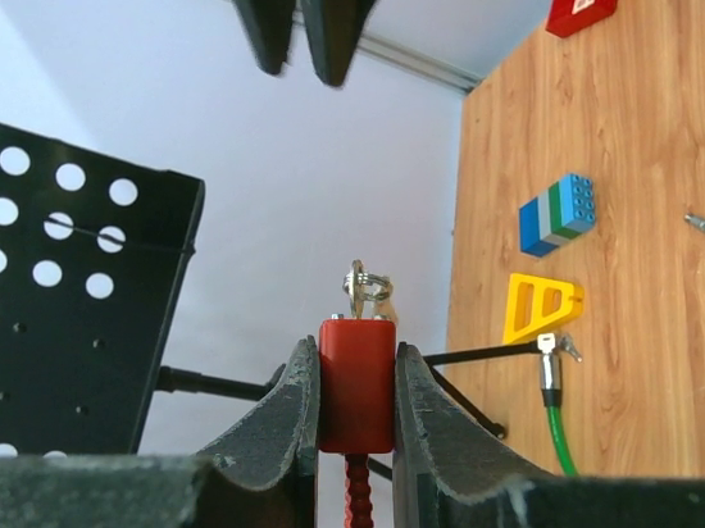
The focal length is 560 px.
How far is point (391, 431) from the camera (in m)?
0.123
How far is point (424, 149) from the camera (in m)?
0.996
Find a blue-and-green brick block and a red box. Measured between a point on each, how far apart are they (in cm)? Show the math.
Blue-and-green brick block: at (556, 217), depth ≈ 64.9 cm
Red box: at (583, 9), depth ≈ 70.4 cm
Difference in the image plane ≈ 27.9 cm
Depth difference = 70.4 − 64.9 = 5.5 cm
Total distance = √(difference in the image plane² + depth difference²) = √(27.9² + 5.5²) = 28.4 cm
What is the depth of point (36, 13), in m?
0.791
